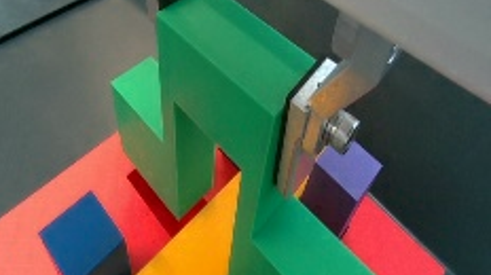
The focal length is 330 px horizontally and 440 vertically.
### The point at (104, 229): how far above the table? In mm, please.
108 millimeters

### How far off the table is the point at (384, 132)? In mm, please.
45 millimeters

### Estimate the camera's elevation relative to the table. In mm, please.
253 millimeters

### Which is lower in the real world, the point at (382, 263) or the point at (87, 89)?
the point at (87, 89)

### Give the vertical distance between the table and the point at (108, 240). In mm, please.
108 millimeters

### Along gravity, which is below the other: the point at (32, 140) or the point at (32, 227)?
the point at (32, 140)

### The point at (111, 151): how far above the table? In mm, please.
52 millimeters

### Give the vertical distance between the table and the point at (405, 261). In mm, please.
54 millimeters

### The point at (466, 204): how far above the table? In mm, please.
47 millimeters

